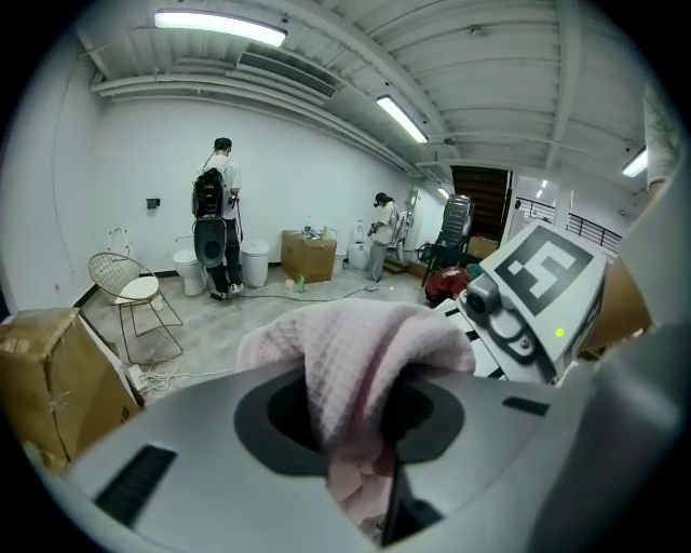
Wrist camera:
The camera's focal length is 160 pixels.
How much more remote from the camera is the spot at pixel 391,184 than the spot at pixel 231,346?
9.1 ft
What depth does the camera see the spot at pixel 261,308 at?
5.2 ft
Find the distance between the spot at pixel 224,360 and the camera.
3.0 ft
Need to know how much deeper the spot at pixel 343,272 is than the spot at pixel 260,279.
3.7 ft
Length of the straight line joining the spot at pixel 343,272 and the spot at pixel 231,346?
7.5 ft
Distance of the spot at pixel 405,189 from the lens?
14.0 ft
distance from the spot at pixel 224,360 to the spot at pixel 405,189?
17.2 ft
